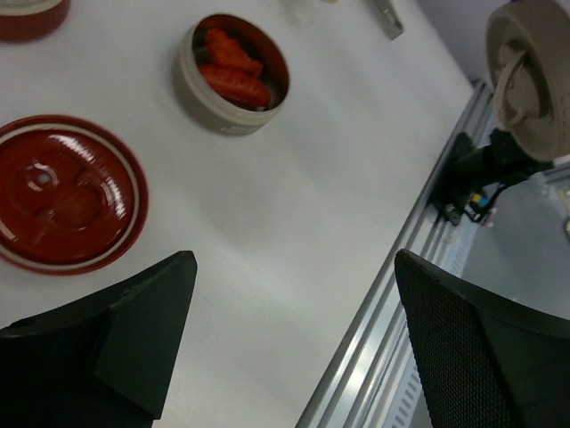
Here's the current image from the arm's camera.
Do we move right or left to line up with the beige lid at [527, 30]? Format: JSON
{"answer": "right"}
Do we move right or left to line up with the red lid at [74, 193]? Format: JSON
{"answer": "left"}
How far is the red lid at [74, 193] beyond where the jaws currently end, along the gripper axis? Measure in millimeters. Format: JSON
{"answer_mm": 97}
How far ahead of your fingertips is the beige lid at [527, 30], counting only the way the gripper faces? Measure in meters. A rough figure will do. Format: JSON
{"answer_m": 0.14}
